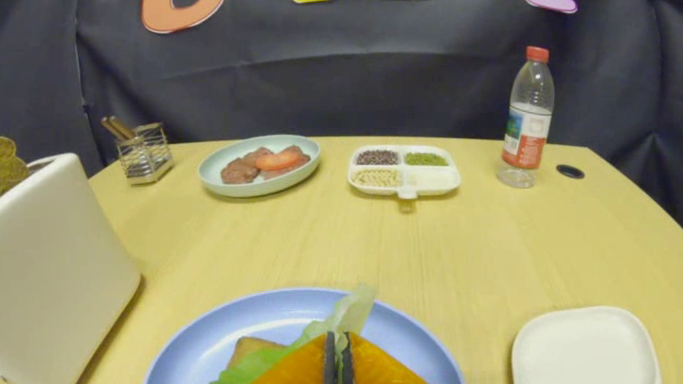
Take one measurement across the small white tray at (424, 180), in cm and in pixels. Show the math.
Actual size ≈ 16.6 cm
Opposite edges: (348, 171), (458, 171)
Size in the image = 458 - 348 = 110 px
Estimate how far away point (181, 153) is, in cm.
63.8
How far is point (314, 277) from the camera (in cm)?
27.3
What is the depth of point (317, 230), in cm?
34.2
